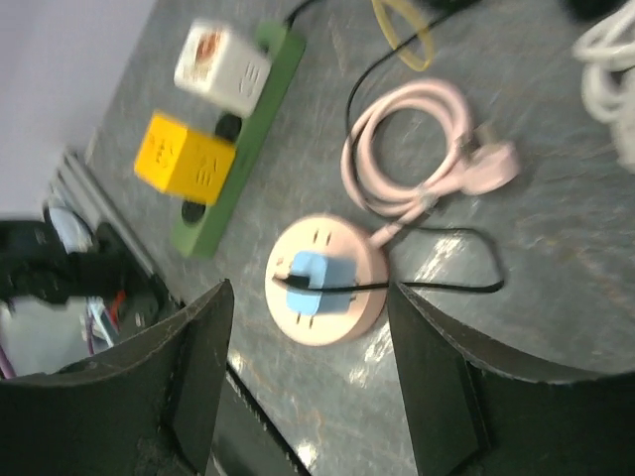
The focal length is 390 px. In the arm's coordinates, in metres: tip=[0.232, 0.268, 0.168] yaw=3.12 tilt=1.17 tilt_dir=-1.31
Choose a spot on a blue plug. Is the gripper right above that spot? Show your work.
Blue plug: at (319, 283)
Spot straight below the gripper: (433, 307)
Offset right in the picture ≈ -0.050 m
Offset up in the picture ≈ 0.014 m
Picture right, in the arm's axes = (cos(yaw), sin(yaw)) = (cos(3.12), sin(3.12)) = (-1.000, 0.022)
Picture up, in the arm's axes = (-sin(yaw), cos(yaw)) = (-0.022, -1.000)
Move = offset right · picture right + offset up · picture up = -0.050 · (-1.000, 0.022) + 0.014 · (-0.022, -1.000) = (0.050, -0.015) m
Target = tip + move = (0.232, 0.268) + (0.050, -0.015) = (0.282, 0.253) m
Distance to move = √(0.050² + (-0.015)²) = 0.052 m
Lined up (within 0.02 m)? 0.052 ≥ 0.02, so no
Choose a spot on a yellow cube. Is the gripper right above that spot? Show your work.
Yellow cube: at (187, 160)
Spot straight below the gripper: (433, 307)
Offset right in the picture ≈ -0.181 m
Offset up in the picture ≈ 0.129 m
Picture right, in the arm's axes = (cos(yaw), sin(yaw)) = (cos(3.12), sin(3.12)) = (-1.000, 0.022)
Picture up, in the arm's axes = (-sin(yaw), cos(yaw)) = (-0.022, -1.000)
Move = offset right · picture right + offset up · picture up = -0.181 · (-1.000, 0.022) + 0.129 · (-0.022, -1.000) = (0.178, -0.133) m
Target = tip + move = (0.232, 0.268) + (0.178, -0.133) = (0.410, 0.135) m
Distance to move = √(0.178² + (-0.133)²) = 0.222 m
Lined up (within 0.02 m)? 0.222 ≥ 0.02, so no
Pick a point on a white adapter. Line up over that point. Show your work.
White adapter: at (223, 67)
Spot straight below the gripper: (433, 307)
Offset right in the picture ≈ -0.134 m
Offset up in the picture ≈ 0.198 m
Picture right, in the arm's axes = (cos(yaw), sin(yaw)) = (cos(3.12), sin(3.12)) = (-1.000, 0.022)
Picture up, in the arm's axes = (-sin(yaw), cos(yaw)) = (-0.022, -1.000)
Move = offset right · picture right + offset up · picture up = -0.134 · (-1.000, 0.022) + 0.198 · (-0.022, -1.000) = (0.130, -0.201) m
Target = tip + move = (0.232, 0.268) + (0.130, -0.201) = (0.362, 0.067) m
Distance to move = √(0.130² + (-0.201)²) = 0.239 m
Lined up before moving (within 0.02 m)? 0.239 ≥ 0.02, so no
